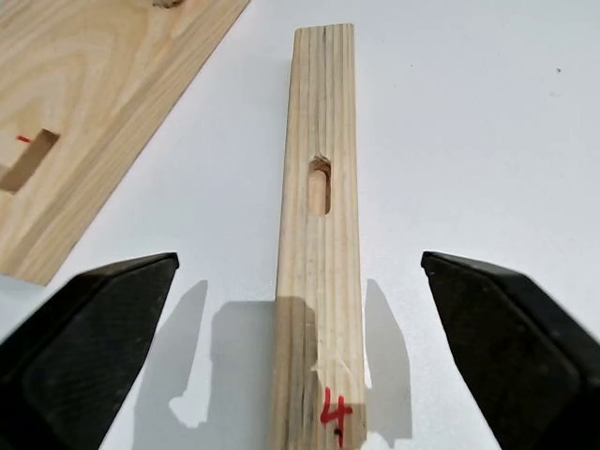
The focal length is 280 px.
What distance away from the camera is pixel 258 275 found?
14.2 cm

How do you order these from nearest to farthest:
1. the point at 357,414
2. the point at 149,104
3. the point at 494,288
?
1. the point at 494,288
2. the point at 357,414
3. the point at 149,104

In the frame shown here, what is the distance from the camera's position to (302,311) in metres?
0.11

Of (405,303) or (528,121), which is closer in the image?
(405,303)

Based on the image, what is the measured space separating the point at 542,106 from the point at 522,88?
17mm

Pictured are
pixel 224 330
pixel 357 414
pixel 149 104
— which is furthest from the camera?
pixel 149 104

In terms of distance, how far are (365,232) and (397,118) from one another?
0.08 m

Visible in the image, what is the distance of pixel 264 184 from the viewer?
160mm

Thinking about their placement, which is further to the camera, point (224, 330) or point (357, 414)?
point (224, 330)

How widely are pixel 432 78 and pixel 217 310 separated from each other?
7.58 inches

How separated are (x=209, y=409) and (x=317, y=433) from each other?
5.2 cm

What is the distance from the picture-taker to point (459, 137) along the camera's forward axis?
0.17 m

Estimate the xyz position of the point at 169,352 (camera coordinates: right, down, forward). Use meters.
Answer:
(-0.060, 0.052, 0.132)

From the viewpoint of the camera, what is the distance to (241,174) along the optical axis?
163 mm

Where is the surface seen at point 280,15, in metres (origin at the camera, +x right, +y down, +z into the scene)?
(-0.014, -0.164, 0.206)

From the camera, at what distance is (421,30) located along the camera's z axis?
0.20 m

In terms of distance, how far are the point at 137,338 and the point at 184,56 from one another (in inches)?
6.76

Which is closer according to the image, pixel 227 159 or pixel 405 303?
pixel 405 303

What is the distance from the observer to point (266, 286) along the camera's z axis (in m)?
0.14

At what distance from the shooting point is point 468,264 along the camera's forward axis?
76mm

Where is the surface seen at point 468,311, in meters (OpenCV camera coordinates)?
(0.043, 0.018, 0.074)

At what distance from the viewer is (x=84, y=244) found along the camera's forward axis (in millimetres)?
150

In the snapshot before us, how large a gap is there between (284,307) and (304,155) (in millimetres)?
76
